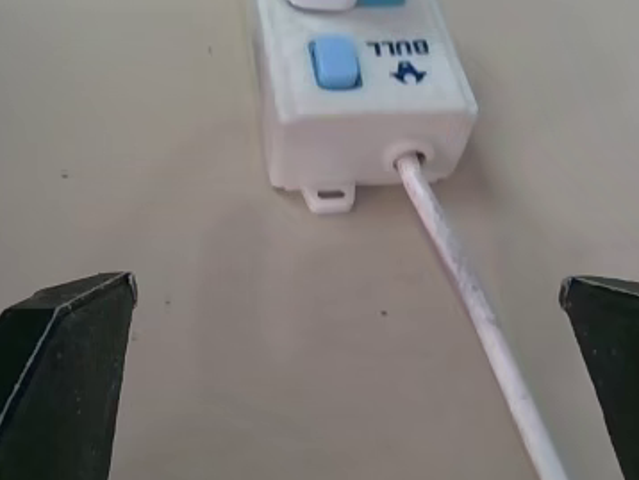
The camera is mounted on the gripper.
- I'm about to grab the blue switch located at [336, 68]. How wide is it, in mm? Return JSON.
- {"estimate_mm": 12}
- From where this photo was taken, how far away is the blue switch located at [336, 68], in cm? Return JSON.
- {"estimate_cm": 18.8}
